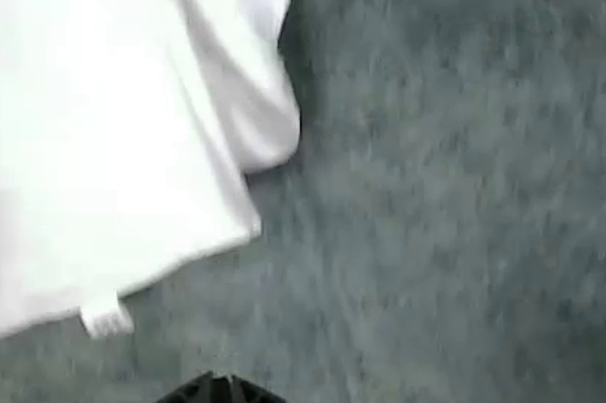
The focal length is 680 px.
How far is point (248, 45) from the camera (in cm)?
16.5
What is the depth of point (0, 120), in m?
0.18
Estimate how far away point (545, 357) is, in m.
0.21
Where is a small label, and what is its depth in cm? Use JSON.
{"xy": [103, 317], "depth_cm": 21.3}
